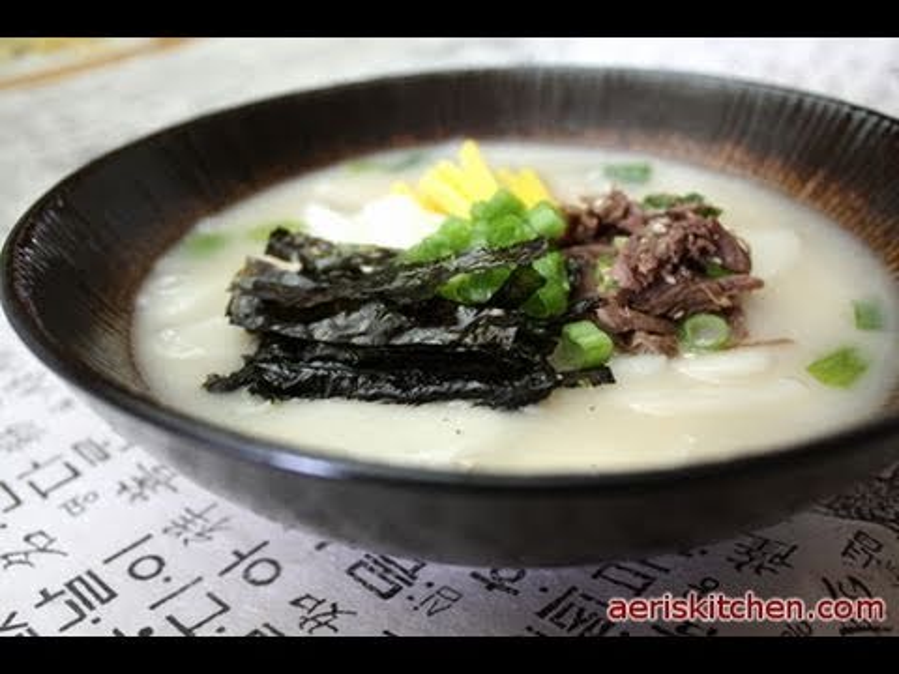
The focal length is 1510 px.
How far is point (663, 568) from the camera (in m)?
0.288
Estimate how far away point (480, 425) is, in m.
0.287
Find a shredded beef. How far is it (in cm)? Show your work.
Position in the image: (656, 268)
Edges: (564, 238), (742, 296)
Size in the image = sqrt((742 - 564)**2 + (296 - 238)**2) = 187 px
Physical size ~ 3.9 cm
Depth = focal length * physical size / size in the image = 1510 * 3.9 / 187 = 31.5 cm
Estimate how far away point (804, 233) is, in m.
0.356
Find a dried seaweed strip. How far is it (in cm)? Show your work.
Position in the image: (388, 377)
Edges: (212, 377), (553, 380)
Size in the image = sqrt((553 - 212)**2 + (380 - 377)**2) = 341 px
Physical size ~ 6.7 cm
Depth = focal length * physical size / size in the image = 1510 * 6.7 / 341 = 29.7 cm
